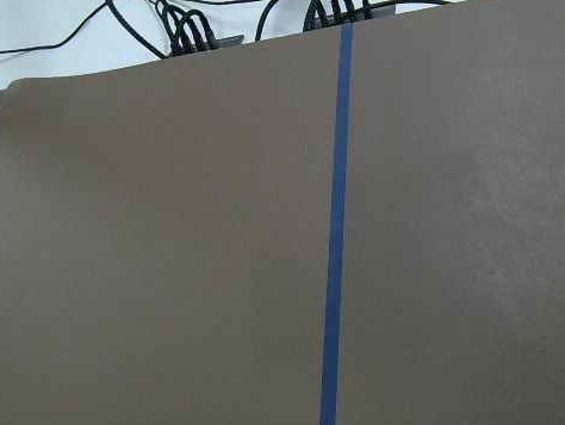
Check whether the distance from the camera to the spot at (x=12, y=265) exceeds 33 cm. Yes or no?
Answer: yes
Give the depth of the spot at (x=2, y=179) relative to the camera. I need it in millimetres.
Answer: Around 525 mm.
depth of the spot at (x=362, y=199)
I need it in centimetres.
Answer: Roughly 38.8 cm from the viewpoint.
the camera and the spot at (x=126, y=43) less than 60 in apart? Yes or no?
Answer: yes
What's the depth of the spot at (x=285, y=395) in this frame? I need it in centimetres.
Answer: Around 34.3 cm.
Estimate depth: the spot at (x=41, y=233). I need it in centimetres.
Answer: 47.8 cm or so.
